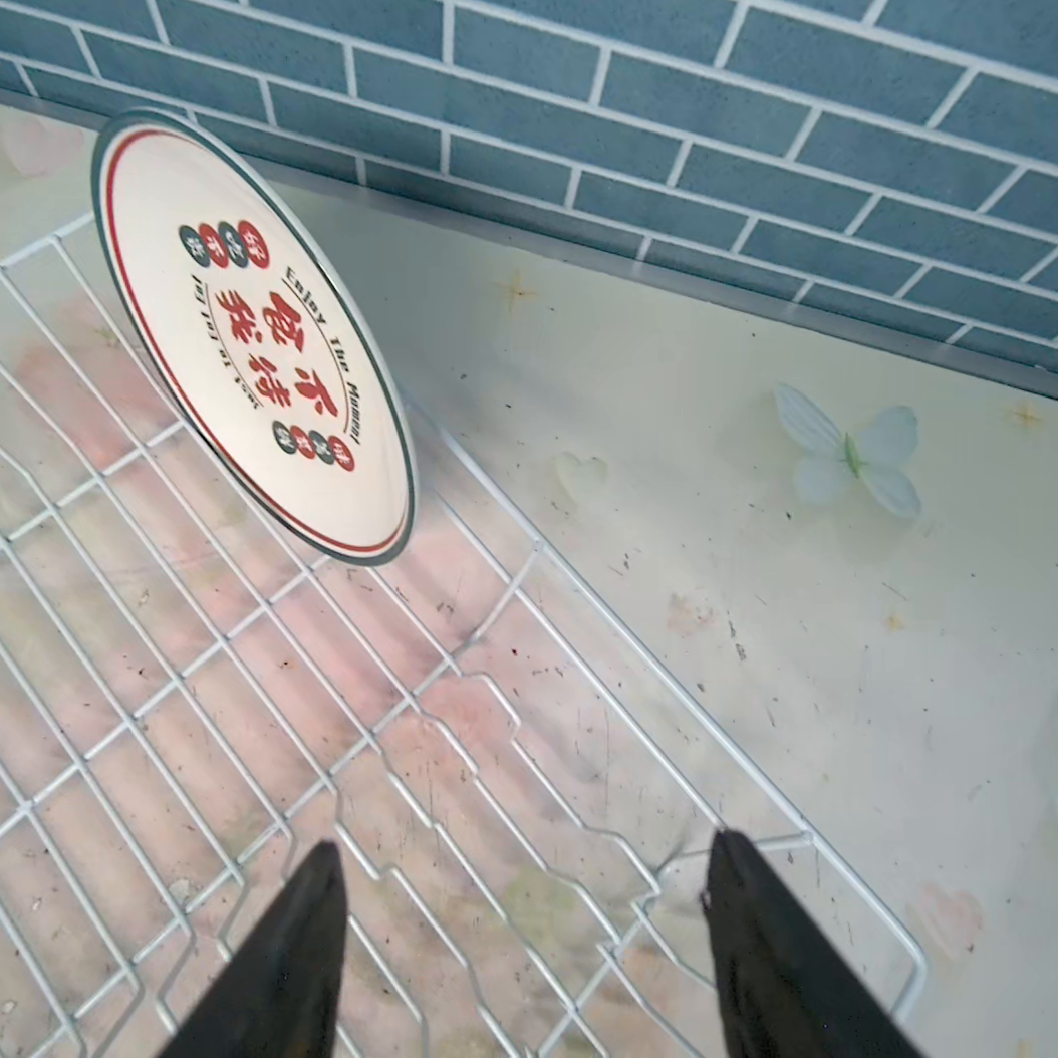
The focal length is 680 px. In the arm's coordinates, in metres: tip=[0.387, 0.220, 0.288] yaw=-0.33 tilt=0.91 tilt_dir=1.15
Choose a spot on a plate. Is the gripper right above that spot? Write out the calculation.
Plate: at (239, 307)
Where the gripper would land: (449, 839)
Offset right in the picture ~ -0.107 m
Offset up in the picture ~ 0.208 m
Picture right, in the arm's axes = (cos(yaw), sin(yaw)) = (cos(-0.33), sin(-0.33)) = (0.946, -0.324)
Picture up, in the arm's axes = (-sin(yaw), cos(yaw)) = (0.324, 0.946)
Move = offset right * picture right + offset up * picture up = -0.107 * (0.946, -0.324) + 0.208 * (0.324, 0.946) = (-0.034, 0.231) m
Target = tip + move = (0.387, 0.220) + (-0.034, 0.231) = (0.353, 0.451) m
Length of the move = sqrt((-0.034)**2 + 0.231**2) = 0.233 m
Lined up (within 0.02 m)? 0.233 >= 0.02, so no
